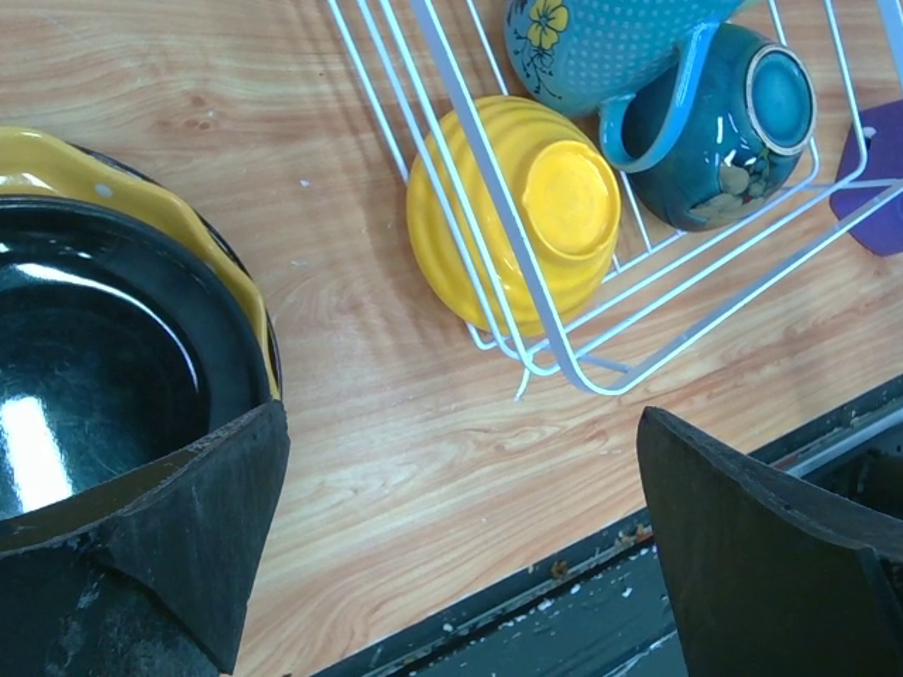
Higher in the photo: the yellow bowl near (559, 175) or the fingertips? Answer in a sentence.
In the photo, the yellow bowl near (559, 175) appears higher than the fingertips.
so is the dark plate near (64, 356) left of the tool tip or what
Yes
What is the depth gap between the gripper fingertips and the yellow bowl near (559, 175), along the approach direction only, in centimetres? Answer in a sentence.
The forward offset of the yellow bowl near (559, 175) from the gripper's fingertips along the gripper's pointing direction is 16 cm.
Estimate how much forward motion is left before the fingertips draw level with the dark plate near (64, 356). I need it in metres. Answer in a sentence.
Moving straight along its axis, the tool tip reaches the level of the dark plate near (64, 356) after 0.06 m.
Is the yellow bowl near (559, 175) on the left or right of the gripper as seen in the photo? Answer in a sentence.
Relative to the end effector, the yellow bowl near (559, 175) falls on the right.
